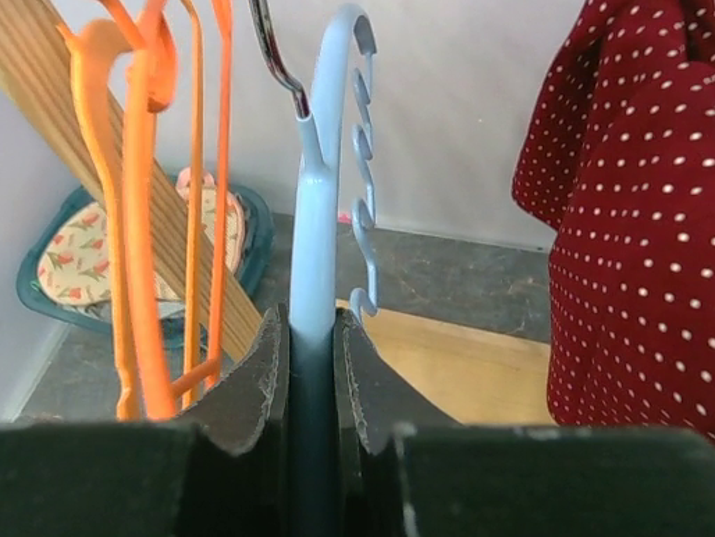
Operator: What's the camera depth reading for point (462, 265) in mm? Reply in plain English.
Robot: Point (462, 265) has a depth from the camera of 716 mm.
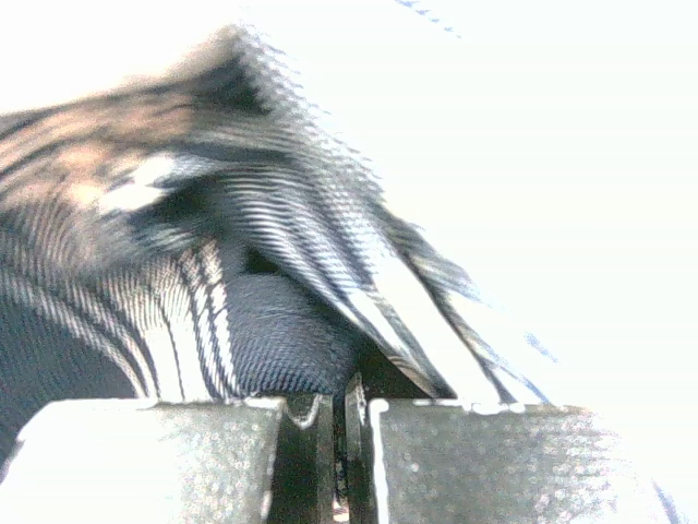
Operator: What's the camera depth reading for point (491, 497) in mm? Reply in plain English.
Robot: Point (491, 497) has a depth from the camera of 30 mm.
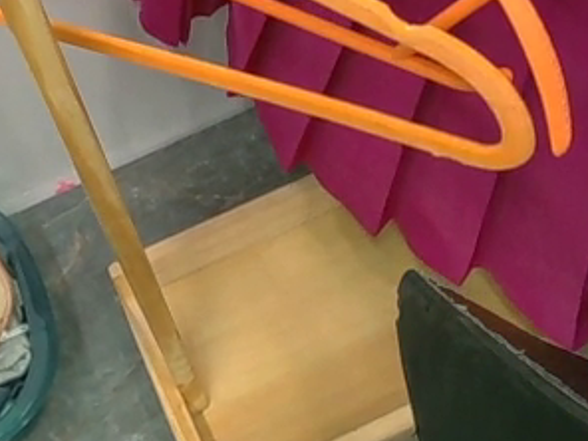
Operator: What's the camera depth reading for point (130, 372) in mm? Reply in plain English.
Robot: Point (130, 372) has a depth from the camera of 670 mm.
